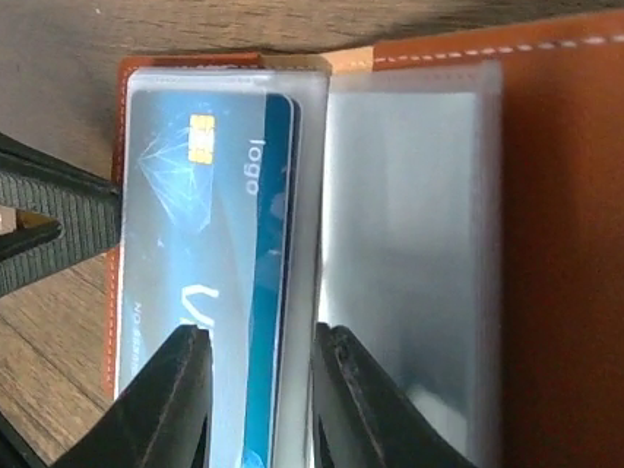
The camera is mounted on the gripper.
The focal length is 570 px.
Is the card holder at (611,94) less than 4 centimeters from where the fingers end?
no
Can you tell me the distance from the gripper's fingers to the blue credit card? Roughly is fine.
5 centimeters
